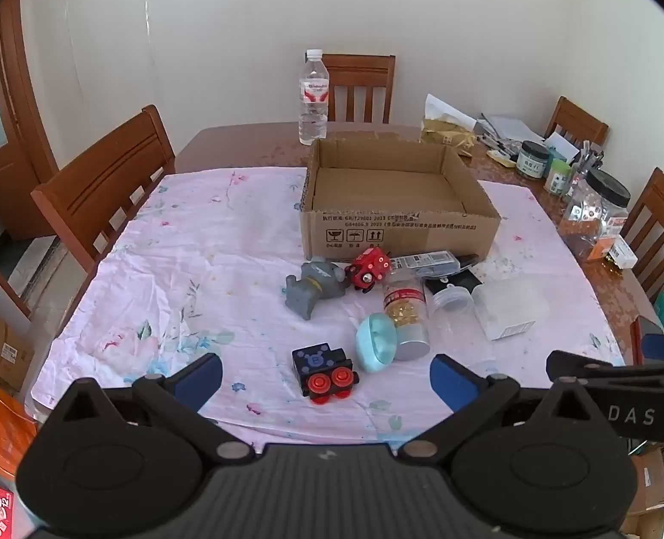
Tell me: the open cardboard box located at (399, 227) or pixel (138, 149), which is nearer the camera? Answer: open cardboard box located at (399, 227)
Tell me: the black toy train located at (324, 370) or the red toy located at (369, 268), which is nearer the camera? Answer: black toy train
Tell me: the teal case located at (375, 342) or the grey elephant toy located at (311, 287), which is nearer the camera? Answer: teal case
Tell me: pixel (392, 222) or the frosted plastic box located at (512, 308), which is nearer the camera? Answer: frosted plastic box located at (512, 308)
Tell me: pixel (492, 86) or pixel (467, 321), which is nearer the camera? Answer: pixel (467, 321)
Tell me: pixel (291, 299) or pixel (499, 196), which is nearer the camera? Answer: pixel (291, 299)
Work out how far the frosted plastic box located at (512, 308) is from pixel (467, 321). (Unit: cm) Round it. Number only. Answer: 6
